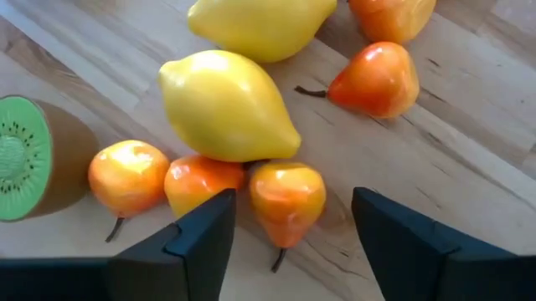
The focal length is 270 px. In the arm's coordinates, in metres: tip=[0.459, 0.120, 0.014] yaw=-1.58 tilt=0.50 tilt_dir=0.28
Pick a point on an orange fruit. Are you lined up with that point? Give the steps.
Orange fruit: pixel (286, 199)
Where the gripper would land: (300, 197)
Gap right in the picture ≈ -0.004 m
Gap up in the picture ≈ 0.000 m
Picture right, in the arm's axes = (cos(yaw), sin(yaw)) = (cos(-1.58), sin(-1.58)) = (-0.009, -1.000)
Picture up, in the arm's axes = (-sin(yaw), cos(yaw)) = (1.000, -0.009)
Move = gap right × picture right + gap up × picture up = -0.004 × (-0.009, -1.000) + 0.000 × (1.000, -0.009) = (0.000, 0.004) m
Goal = tip + move = (0.459, 0.120) + (0.000, 0.004) = (0.459, 0.124) m
Distance to move = √(0.000² + 0.004²) = 0.004 m
Lined up (within 0.02 m)? 0.004 < 0.02, so yes
